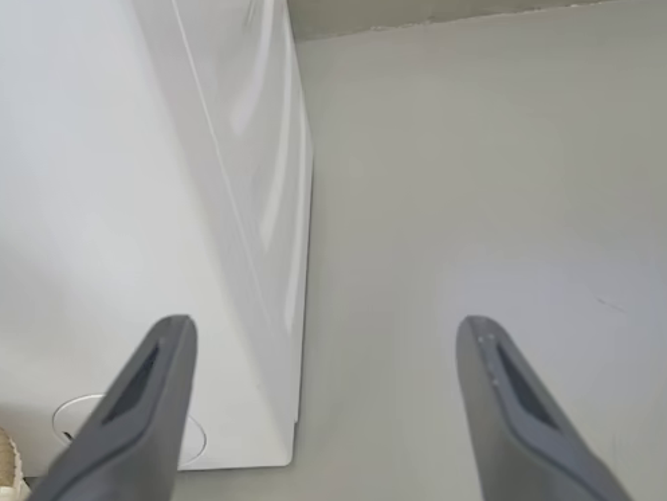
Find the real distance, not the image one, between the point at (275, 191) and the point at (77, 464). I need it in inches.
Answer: 16.8in
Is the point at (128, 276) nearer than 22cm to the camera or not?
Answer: No
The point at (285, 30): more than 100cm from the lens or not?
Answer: No
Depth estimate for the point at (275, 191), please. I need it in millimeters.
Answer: 494mm
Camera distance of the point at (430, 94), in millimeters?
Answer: 875mm
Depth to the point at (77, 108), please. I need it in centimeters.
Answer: 27.0cm
